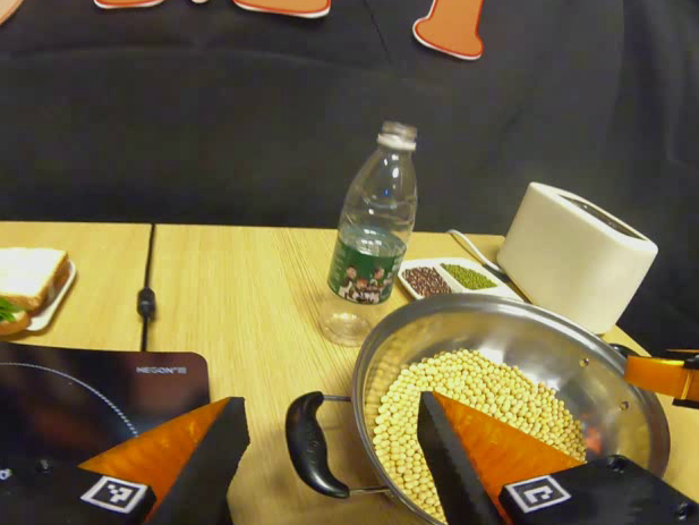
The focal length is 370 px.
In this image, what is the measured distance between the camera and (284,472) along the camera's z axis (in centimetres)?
21.4

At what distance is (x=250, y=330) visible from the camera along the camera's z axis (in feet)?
1.127

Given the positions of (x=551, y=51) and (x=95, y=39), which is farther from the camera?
(x=551, y=51)

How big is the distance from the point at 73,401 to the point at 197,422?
0.136 meters

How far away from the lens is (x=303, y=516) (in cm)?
18.3

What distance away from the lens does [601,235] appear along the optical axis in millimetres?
340

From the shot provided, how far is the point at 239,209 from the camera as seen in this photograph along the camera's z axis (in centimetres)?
59.2

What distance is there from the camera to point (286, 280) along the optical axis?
438 millimetres

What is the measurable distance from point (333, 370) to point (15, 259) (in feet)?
1.225

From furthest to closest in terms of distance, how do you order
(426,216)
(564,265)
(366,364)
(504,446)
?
(426,216)
(564,265)
(366,364)
(504,446)

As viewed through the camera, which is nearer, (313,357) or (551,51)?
(313,357)

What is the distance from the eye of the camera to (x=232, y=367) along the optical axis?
0.294 metres

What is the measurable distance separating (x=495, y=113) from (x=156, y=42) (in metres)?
0.597

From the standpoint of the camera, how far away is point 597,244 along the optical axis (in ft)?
1.138

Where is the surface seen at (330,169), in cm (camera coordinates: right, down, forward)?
(-3.1, -17.8, 59.2)

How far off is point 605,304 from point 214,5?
67.6 centimetres

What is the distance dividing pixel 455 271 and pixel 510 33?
0.508 metres

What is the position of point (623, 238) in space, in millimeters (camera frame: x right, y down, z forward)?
(308, -25, 320)

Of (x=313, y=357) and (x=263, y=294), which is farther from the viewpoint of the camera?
(x=263, y=294)

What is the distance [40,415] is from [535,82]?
87.5cm

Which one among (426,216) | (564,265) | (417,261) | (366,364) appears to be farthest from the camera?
(426,216)

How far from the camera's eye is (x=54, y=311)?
26.7 cm

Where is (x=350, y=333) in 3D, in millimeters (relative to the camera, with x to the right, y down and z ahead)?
(2, 79, 348)
